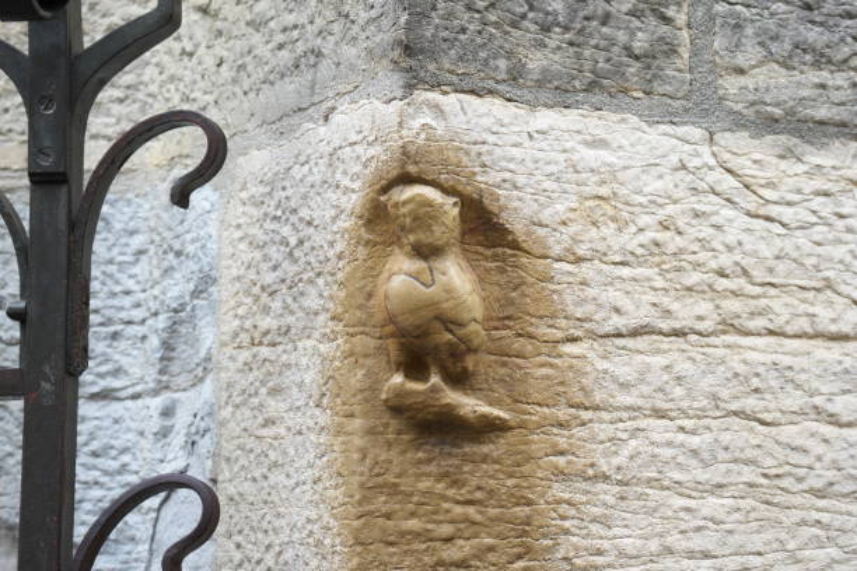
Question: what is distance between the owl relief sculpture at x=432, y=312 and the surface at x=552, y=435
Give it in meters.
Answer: 0.200 meters

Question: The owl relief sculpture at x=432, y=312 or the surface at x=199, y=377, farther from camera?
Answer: The surface at x=199, y=377

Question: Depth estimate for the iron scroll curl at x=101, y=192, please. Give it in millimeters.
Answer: 1901 millimeters

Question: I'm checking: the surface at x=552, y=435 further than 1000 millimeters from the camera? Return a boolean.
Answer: True

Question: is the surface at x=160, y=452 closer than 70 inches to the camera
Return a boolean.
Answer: False

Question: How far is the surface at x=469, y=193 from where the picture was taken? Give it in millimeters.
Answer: 2046 millimeters

